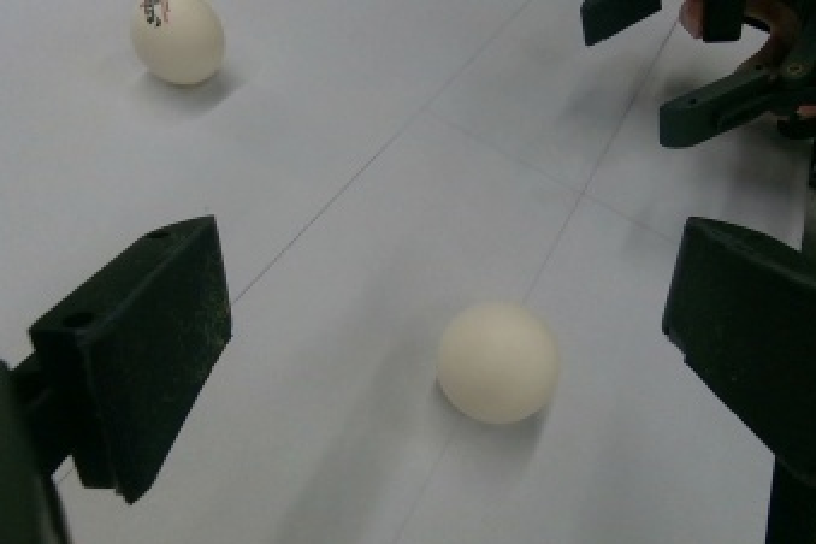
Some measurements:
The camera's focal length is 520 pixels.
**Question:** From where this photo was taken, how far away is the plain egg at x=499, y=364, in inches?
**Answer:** Roughly 6.2 inches.

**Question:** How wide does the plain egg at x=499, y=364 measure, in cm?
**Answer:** 3.9 centimetres wide.

